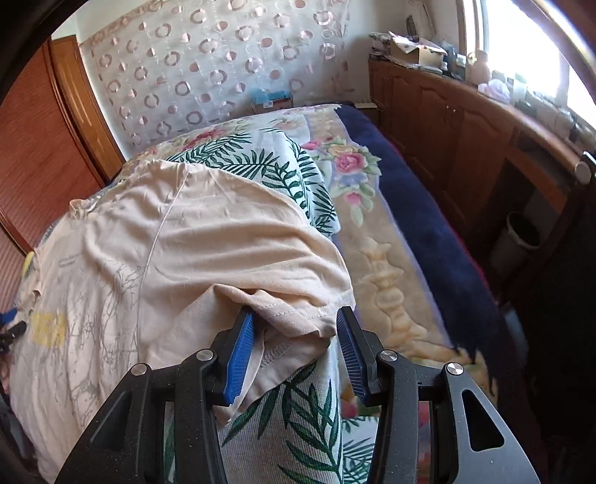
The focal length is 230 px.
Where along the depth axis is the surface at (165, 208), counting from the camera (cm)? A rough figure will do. 22 centimeters, roughly.
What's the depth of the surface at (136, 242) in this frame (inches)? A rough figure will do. Its depth is about 8 inches.
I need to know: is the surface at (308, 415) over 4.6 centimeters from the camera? yes
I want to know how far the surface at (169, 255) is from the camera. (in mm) Looks like 178 millimeters.
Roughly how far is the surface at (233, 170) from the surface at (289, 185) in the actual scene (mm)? roughly 71 millimeters
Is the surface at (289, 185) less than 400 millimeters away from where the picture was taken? yes
